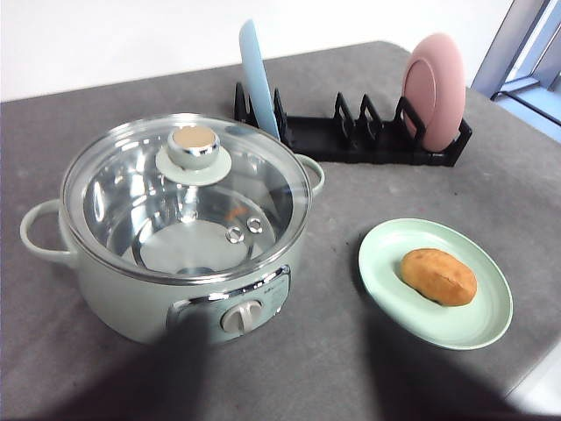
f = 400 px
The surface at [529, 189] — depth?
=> roughly 74.3 cm
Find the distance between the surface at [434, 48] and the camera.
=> roughly 63.7 cm
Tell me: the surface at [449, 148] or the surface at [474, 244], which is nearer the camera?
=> the surface at [474, 244]
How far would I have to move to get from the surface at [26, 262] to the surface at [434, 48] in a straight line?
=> roughly 64.7 cm
